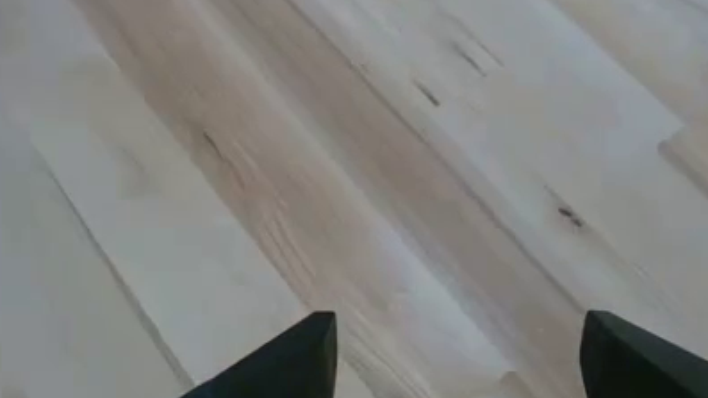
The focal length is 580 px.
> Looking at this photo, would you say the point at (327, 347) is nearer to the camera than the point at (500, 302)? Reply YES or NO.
YES.
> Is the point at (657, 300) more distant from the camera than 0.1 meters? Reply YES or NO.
YES.
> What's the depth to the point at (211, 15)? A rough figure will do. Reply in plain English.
0.26 meters from the camera.
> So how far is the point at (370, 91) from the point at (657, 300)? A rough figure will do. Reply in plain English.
It comes to 0.14 meters.
